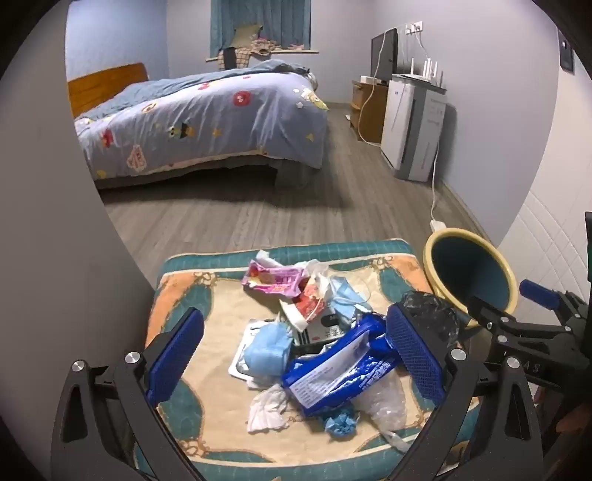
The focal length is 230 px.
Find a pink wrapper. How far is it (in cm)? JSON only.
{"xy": [282, 281], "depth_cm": 34.9}
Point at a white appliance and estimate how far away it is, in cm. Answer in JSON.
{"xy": [416, 104], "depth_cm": 86.9}
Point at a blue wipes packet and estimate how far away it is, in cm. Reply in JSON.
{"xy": [321, 383], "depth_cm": 21.4}
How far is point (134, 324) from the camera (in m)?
0.383
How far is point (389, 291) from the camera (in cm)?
36.3
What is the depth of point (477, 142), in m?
0.714
